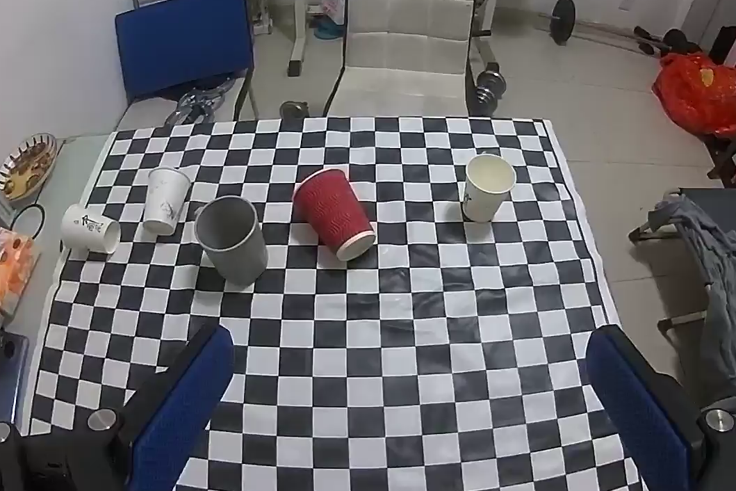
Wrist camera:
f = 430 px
Question: To set a cup at the far right of the pair in the image, next to which object should it go, the grey cup located at x=229, y=227 or the white mug located at x=491, y=177?
A. the white mug B. the grey cup
Answer: A

Question: A bar sliding in from the right side of the image would reach which one last, the red cup located at x=325, y=196 or the white mug located at x=491, y=177?
A. the red cup B. the white mug
Answer: A

